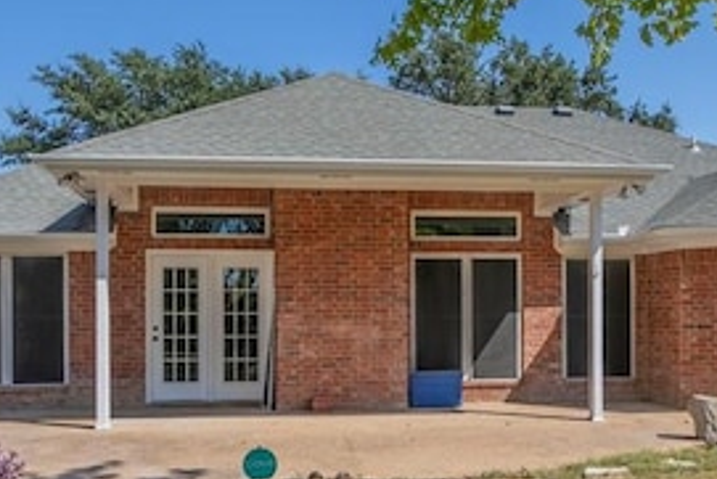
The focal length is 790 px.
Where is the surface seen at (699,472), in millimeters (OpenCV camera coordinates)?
(3118, 2148, 7050)

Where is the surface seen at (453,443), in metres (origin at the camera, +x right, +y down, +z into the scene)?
(1.07, 2.32, 8.69)

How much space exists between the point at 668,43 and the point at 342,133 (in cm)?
588

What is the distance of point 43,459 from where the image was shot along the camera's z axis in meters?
7.59

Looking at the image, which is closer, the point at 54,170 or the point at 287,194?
the point at 54,170

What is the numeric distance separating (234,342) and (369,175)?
3782 mm

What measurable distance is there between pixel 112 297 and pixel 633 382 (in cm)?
862

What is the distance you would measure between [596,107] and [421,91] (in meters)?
7.40

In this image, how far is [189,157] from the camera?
31.3 ft

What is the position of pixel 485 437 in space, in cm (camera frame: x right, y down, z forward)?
(149, 236, 905)

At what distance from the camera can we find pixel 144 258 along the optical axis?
1208cm

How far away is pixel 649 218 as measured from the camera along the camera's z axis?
45.2 ft

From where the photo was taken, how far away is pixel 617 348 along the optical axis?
13.3 meters

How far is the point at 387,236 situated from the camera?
39.2 ft

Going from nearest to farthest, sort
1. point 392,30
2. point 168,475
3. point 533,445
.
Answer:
point 392,30
point 168,475
point 533,445

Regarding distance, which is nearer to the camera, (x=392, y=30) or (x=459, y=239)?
(x=392, y=30)

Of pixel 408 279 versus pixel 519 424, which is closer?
pixel 519 424

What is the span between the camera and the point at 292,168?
9.98 meters

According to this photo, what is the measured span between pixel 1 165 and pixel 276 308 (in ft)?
84.5

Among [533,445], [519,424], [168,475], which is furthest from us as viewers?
[519,424]

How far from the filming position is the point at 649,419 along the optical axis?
10619 millimetres

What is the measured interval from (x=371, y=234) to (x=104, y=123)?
2314cm

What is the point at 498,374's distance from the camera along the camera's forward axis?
12445 millimetres
